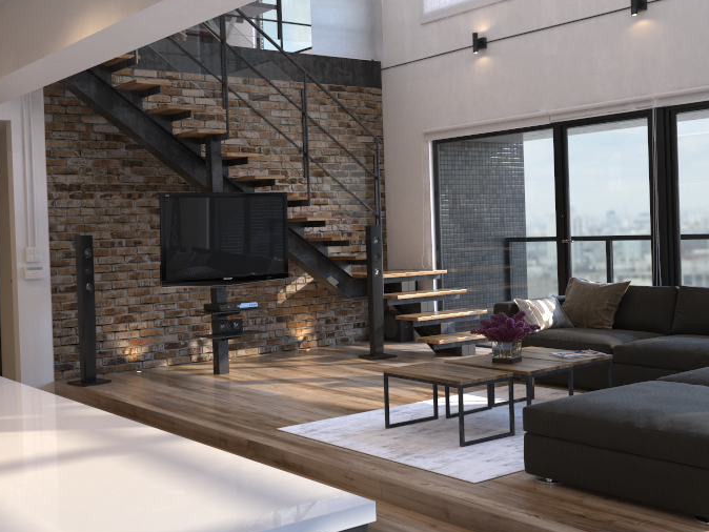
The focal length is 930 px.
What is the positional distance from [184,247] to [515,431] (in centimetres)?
327

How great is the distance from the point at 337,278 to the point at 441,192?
4.58ft

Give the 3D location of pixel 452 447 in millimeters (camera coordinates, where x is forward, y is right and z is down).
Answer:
(4980, 520, 960)

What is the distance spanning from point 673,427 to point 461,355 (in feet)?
15.4

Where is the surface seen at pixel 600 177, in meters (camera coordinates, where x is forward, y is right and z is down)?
(7.88, 2.06, -0.75)

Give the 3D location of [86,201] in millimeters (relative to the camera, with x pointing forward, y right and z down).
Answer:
(7877, -2281, -551)

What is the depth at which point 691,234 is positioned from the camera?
725 cm

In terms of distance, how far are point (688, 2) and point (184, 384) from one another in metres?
4.85

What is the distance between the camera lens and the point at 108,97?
7.50 meters

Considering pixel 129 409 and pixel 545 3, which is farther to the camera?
pixel 545 3

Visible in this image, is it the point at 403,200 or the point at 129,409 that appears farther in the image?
the point at 403,200

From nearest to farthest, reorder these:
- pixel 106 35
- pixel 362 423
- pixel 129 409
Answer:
pixel 106 35 → pixel 362 423 → pixel 129 409

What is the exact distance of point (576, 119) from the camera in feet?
26.2

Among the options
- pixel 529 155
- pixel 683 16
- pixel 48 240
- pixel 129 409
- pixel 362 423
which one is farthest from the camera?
pixel 529 155

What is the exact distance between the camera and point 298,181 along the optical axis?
30.3 feet

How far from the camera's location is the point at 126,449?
209 cm

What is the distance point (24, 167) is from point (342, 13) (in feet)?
12.1

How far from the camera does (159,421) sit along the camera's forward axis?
245 inches

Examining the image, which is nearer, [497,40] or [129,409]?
[129,409]

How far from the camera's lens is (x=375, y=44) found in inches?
384

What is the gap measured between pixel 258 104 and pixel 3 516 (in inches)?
254

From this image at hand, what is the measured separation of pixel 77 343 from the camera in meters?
7.85

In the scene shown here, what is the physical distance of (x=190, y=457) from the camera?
1991 mm
